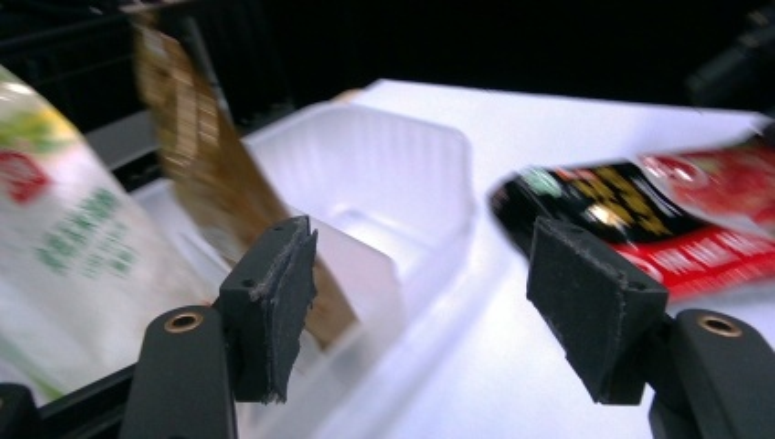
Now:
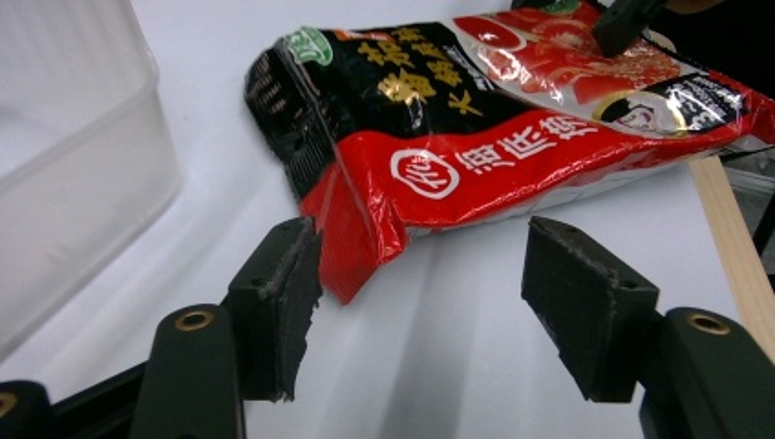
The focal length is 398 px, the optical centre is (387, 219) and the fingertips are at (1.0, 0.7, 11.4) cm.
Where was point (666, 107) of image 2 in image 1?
out of view
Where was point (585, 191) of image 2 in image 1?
[762, 287]
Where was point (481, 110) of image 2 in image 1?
[671, 231]
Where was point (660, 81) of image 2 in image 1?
out of view
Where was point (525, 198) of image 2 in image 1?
[708, 287]
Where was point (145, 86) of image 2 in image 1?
[463, 219]
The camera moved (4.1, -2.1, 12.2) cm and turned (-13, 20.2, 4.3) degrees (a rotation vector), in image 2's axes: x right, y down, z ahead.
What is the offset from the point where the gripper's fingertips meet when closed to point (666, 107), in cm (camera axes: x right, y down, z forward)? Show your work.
In image 1: out of view, so can't triangulate
Estimated depth ≈ 17.6 cm
Right of the camera ≈ 12.5 cm
Down from the camera ≈ -5.0 cm
From the fingertips = (right, down, depth) - fingertips = (12.5, -5.0, 17.6) - (1.0, 0.7, 11.4) = (11.5, -5.7, 6.2) cm
Is that point where the fingertips would close? no
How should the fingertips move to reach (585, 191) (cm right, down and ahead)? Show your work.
In image 1: (762, 287)
Lens distortion: small, but the shift is too small to rely on once the turn is undone
Estimated depth ≈ 16.5 cm
Right of the camera = (x - centre x) × depth / focal length = (585 - 387) × 16.5 / 398 = 8.2 cm
Down from the camera = (y - centre y) × depth / focal length = (191 - 219) × 16.5 / 398 = -1.2 cm
From the fingertips = (right, down, depth) - fingertips = (8.2, -1.2, 16.5) - (1.0, 0.7, 11.4) = (7.2, -1.9, 5.1) cm
Is that point where the fingertips would close? no
